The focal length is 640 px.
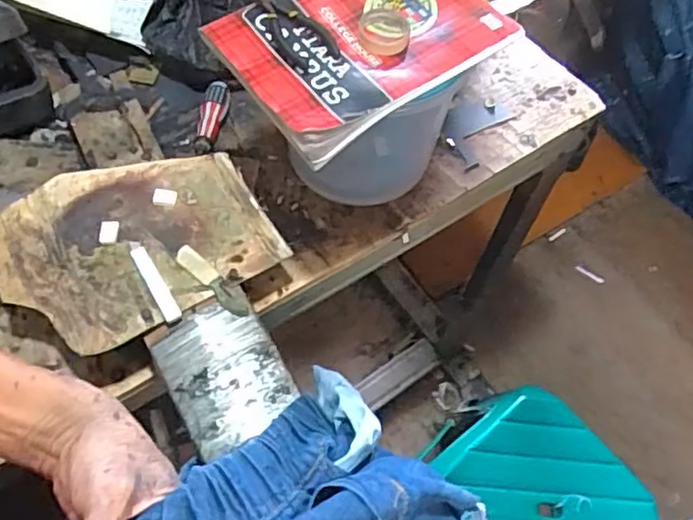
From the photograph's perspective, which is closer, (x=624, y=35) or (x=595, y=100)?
(x=595, y=100)

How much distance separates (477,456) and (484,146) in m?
0.477

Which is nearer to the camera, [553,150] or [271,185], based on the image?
[271,185]

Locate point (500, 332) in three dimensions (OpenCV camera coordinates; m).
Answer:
(0.383, 0.177, 1.595)

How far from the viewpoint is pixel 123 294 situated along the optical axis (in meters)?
0.580

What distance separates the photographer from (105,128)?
2.270 feet

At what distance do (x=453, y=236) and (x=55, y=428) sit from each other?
1128 mm

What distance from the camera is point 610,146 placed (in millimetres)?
1892

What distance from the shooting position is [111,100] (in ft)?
2.306

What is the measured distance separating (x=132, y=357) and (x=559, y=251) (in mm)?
1340

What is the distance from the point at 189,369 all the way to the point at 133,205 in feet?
0.583

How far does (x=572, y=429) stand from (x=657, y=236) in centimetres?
94.9

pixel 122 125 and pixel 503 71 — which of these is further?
pixel 503 71

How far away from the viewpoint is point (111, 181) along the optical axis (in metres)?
0.636

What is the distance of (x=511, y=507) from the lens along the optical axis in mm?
947

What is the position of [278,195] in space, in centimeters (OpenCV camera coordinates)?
(-7.8, -7.5, 72.3)

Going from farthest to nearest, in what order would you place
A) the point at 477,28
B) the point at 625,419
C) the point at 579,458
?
the point at 625,419, the point at 579,458, the point at 477,28

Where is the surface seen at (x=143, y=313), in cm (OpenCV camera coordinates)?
(-18.0, 4.6, 57.1)

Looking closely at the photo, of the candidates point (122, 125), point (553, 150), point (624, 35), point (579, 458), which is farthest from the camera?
point (624, 35)

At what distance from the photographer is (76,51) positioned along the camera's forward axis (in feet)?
2.634

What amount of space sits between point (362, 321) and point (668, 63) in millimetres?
1050

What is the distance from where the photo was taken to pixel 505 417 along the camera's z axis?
3.263 ft

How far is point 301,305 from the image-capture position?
0.723 meters
